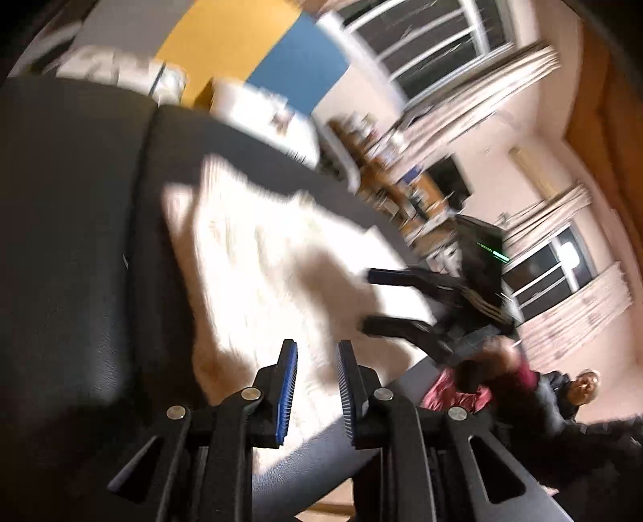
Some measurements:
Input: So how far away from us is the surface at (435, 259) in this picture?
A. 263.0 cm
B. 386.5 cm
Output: A
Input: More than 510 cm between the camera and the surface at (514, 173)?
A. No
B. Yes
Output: A
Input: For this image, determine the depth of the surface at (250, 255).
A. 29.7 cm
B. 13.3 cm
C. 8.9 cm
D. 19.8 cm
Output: D
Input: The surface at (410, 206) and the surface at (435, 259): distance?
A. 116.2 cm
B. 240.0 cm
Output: A
